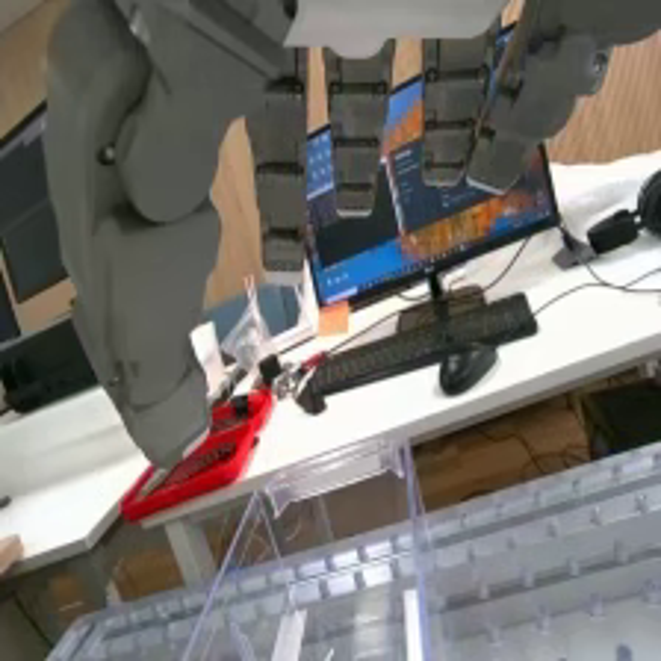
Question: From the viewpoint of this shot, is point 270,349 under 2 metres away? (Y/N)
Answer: Y

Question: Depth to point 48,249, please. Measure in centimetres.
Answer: 108.6 centimetres

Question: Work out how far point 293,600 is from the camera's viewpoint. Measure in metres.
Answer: 0.265 metres

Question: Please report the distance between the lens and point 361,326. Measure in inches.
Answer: 44.7 inches

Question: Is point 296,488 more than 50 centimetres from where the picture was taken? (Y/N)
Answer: N

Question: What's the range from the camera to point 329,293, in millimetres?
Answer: 985 millimetres

